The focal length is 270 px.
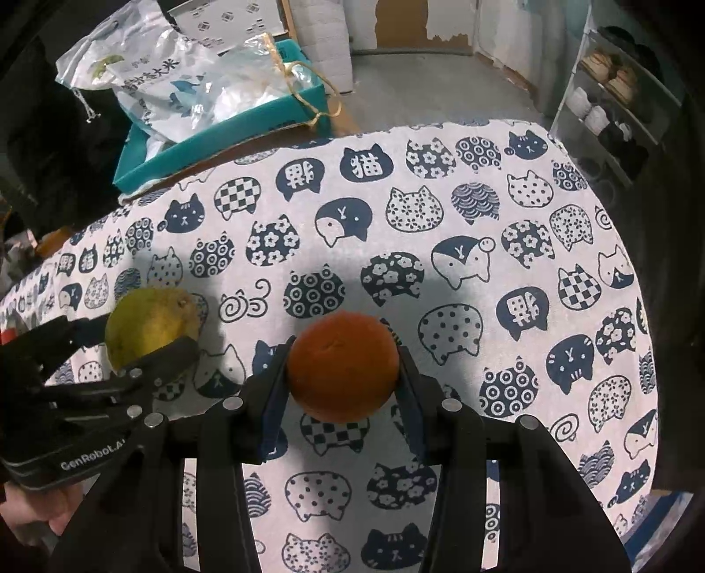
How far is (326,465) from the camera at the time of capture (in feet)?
0.447

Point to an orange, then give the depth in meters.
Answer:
[344,366], 0.089 meters

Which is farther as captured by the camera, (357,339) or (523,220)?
(523,220)

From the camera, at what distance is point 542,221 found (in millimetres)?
160

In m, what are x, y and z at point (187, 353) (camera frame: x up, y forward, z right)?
(-0.038, 0.132, -0.086)

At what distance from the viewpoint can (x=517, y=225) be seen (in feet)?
0.543

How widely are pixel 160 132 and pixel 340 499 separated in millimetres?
516

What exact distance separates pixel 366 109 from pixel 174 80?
2.393 ft

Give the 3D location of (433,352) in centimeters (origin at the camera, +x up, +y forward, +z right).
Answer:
(-4.1, 15.5, 5.6)

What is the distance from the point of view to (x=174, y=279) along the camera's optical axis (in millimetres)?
191

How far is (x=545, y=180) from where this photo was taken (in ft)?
0.544

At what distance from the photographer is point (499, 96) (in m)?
0.835

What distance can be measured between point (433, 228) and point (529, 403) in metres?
0.134

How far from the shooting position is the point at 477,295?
0.161 meters

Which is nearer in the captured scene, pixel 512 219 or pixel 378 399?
pixel 378 399

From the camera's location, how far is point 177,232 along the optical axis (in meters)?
0.196

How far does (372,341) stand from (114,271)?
260 millimetres

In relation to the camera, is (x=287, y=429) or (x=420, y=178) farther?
(x=420, y=178)
